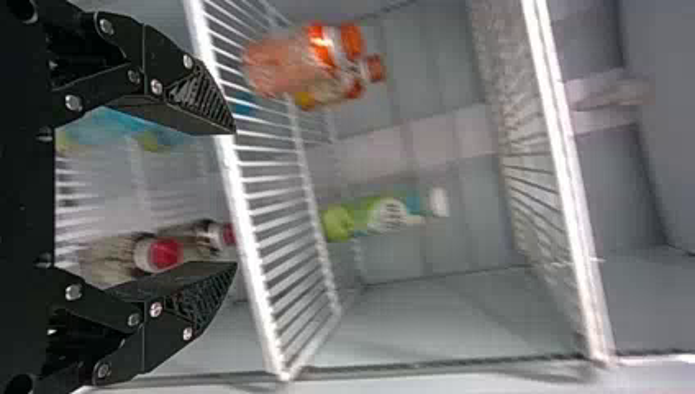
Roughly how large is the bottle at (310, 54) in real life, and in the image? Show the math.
True size ≈ 12.8 cm
Edges: (248, 75), (362, 38)
Size in pixels = √((362 - 248)² + (75 - 38)²) = 120 px
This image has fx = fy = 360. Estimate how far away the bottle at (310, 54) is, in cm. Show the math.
Distance = focal length × true size / size in pixels = 360 × 12.8 / 120 = 38.4 cm
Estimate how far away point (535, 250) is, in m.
0.524
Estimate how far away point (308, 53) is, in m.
0.366
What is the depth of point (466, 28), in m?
0.588
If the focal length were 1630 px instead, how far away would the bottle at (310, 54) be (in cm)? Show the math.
Distance = focal length × true size / size in pixels = 1630 × 12.8 / 120 = 173.9 cm
